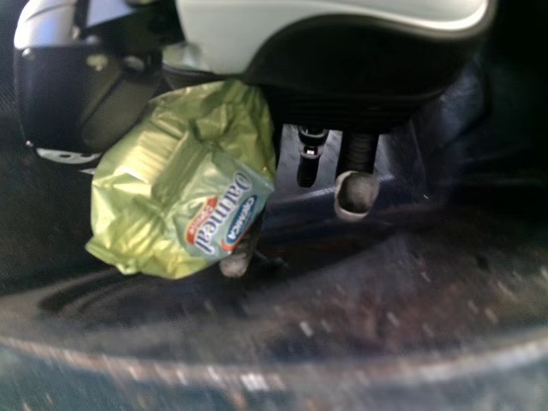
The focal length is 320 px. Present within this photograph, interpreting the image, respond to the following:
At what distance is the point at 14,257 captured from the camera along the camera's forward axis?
196 mm

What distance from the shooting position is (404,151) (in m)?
0.303

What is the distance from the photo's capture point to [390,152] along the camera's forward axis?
31.6cm

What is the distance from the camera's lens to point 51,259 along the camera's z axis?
229 millimetres

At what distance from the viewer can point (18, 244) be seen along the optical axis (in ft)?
0.672

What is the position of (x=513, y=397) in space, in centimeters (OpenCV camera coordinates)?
(3.0, 2.8, 3.3)

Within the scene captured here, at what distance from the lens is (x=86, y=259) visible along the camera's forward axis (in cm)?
25.8

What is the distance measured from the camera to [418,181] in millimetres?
290

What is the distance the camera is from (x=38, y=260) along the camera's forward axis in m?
0.216

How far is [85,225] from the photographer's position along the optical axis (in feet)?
0.889
